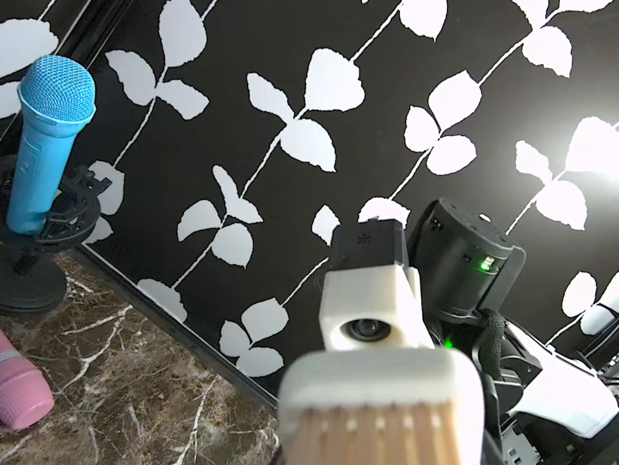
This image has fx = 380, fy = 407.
Tell me the distance from the camera to point (57,377).
[A] 20 cm [B] 53 cm [C] 33 cm
=> B
What's the depth to point (552,388)?
[A] 6 cm [B] 30 cm [C] 14 cm [D] 64 cm
=> B
What's the z-distance of point (282,336) from the camera?
[A] 78 cm [B] 45 cm
=> A
Depth to point (401,298), please.
[A] 12 cm [B] 26 cm
=> A
How much farther from the viewer is point (136,319) than point (550,363)?
[A] 21 cm [B] 37 cm
=> B
how far is point (57,377) from point (136,319) in real life
[A] 9 cm [B] 15 cm
=> B
What's the camera's distance to point (97,192)?
[A] 76 cm [B] 24 cm [C] 52 cm [D] 35 cm
=> C
